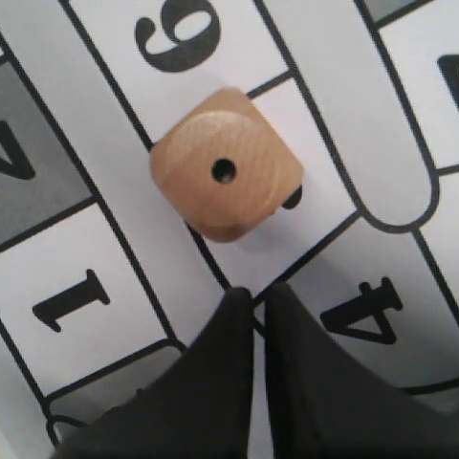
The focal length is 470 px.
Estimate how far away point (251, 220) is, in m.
0.107
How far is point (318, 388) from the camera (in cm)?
6.9
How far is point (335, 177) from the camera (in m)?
0.134
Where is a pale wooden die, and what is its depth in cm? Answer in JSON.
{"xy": [224, 167], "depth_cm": 10.6}
